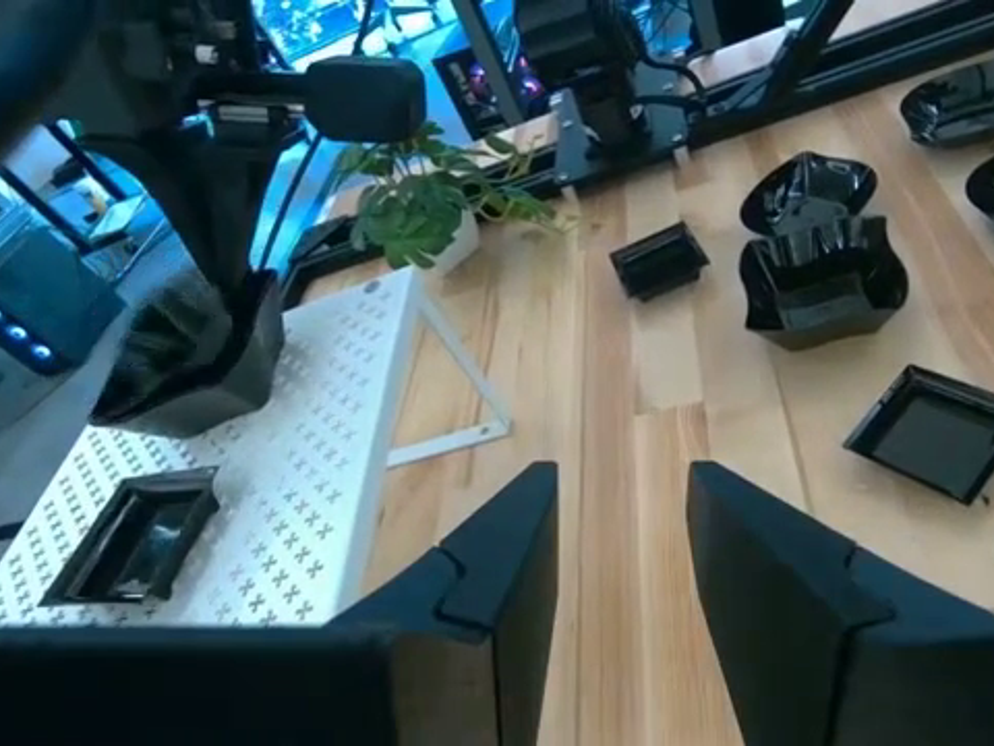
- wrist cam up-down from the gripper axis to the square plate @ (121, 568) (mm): down 115
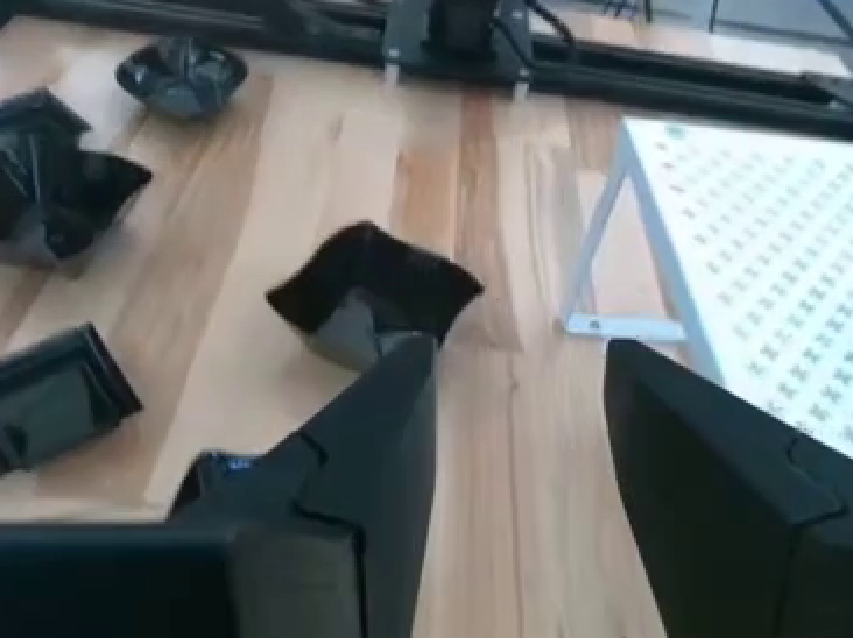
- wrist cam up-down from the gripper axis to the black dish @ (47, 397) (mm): down 135
